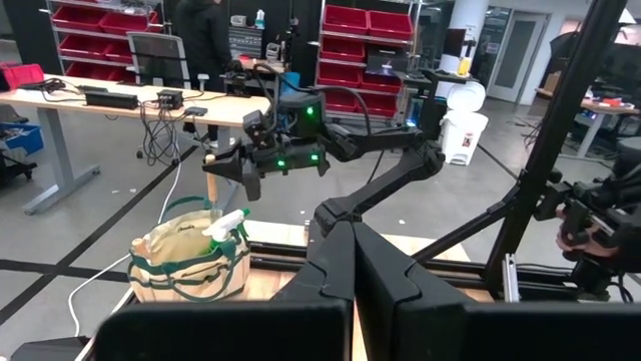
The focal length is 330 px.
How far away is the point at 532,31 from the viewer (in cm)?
539.6

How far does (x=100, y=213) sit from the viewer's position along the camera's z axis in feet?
7.49

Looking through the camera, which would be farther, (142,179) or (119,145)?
(119,145)

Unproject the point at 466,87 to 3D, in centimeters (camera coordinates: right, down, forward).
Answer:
(159.1, -106.2, 358.3)

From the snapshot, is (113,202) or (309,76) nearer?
(113,202)

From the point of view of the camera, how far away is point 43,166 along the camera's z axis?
2768 mm

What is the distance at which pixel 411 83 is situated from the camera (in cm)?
370.9

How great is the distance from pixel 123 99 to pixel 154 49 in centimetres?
120.8

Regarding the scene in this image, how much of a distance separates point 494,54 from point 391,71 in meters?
2.57

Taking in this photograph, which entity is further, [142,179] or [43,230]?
[142,179]

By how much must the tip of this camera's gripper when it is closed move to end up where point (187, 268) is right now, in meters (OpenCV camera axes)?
(-0.231, 0.119, 0.418)

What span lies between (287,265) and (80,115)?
4597 millimetres

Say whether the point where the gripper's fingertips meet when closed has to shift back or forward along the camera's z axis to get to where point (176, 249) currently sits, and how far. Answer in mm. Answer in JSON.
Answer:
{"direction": "forward", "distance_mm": 496}

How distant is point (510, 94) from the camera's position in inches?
226.36

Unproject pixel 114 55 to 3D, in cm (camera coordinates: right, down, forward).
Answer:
(-277.2, -169.8, 426.7)

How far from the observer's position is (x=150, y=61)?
2.90 metres

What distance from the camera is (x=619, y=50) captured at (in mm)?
4629

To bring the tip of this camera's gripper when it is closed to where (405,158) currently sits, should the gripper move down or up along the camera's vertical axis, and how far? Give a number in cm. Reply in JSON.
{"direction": "up", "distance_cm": 7.4}

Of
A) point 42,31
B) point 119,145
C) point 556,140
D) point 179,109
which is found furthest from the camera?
point 42,31

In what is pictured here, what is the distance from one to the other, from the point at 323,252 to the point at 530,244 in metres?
2.93

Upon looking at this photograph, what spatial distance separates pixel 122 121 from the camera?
4.07 metres

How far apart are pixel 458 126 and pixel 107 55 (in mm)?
4554

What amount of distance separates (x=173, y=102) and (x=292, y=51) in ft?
9.35

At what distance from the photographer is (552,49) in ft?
16.68

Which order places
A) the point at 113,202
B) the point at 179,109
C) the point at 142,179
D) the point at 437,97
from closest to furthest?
the point at 179,109, the point at 113,202, the point at 142,179, the point at 437,97

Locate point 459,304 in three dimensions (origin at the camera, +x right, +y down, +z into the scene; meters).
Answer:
(0.016, 0.014, 0.039)

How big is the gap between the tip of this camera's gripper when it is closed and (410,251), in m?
0.78
